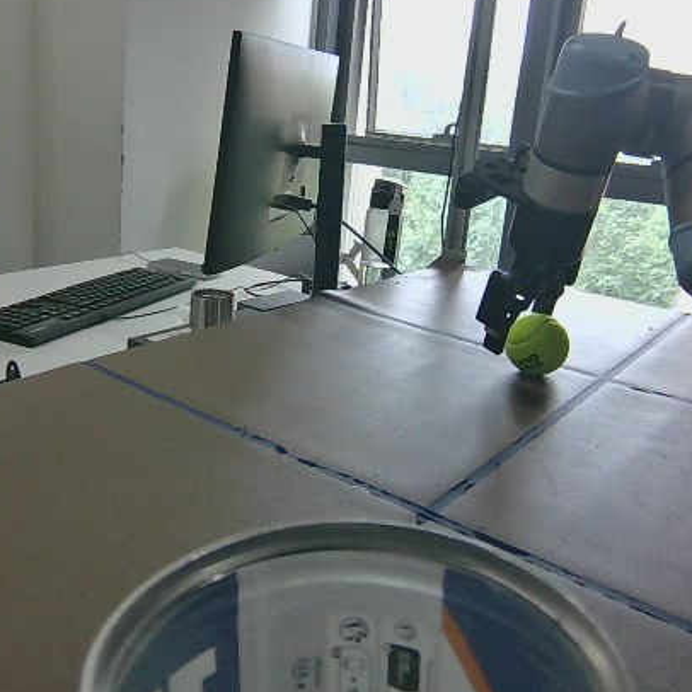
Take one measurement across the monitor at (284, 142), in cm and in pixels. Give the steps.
True size: about 31.0 cm
Endpoints: (271, 251), (297, 46)
Size in the image = sqrt((297 - 271)^2 + (251 - 46)^2) = 207 px
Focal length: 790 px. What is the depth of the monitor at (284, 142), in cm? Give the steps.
Depth = focal length * true size / size in the image = 790 * 31.0 / 207 = 118.3 cm
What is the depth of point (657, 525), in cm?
57.2
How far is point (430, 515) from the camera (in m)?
0.565
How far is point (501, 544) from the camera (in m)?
0.536
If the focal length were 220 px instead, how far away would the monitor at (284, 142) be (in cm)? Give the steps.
Depth = focal length * true size / size in the image = 220 * 31.0 / 207 = 32.9 cm
